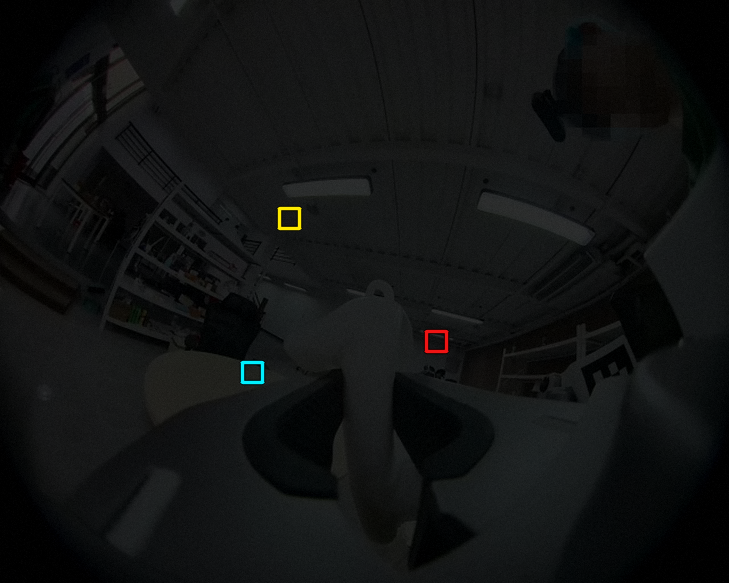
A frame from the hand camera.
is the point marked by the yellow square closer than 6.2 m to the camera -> Yes
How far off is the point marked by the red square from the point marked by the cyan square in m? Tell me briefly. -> It's about 6.03 m.
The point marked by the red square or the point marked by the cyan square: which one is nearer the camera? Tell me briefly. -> I'd say the point marked by the cyan square.
